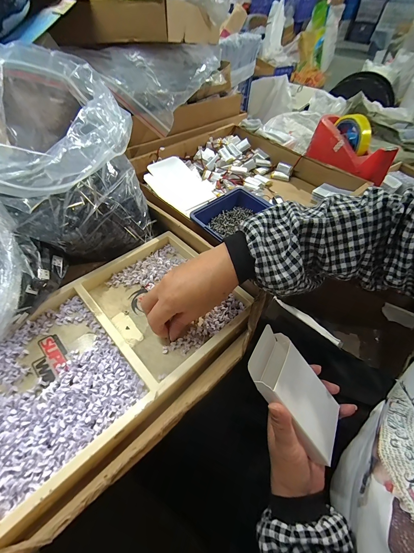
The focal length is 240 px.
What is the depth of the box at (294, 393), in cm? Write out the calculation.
Edges: (256, 345), (333, 448)
Real span ≈ 14.1 cm
Span in pixels = √((333 - 256)² + (448 - 345)²) = 129 px
Distance from the camera = focal length × real span / span in pixels = 240 × 14.1 / 129 = 26.2 cm
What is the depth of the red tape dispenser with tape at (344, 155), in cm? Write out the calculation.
Edges: (313, 133), (391, 165)
Real span ≈ 17.7 cm
Span in pixels = √((391 - 313)² + (165 - 133)²) = 84 px
Distance from the camera = focal length × real span / span in pixels = 240 × 17.7 / 84 = 50.6 cm
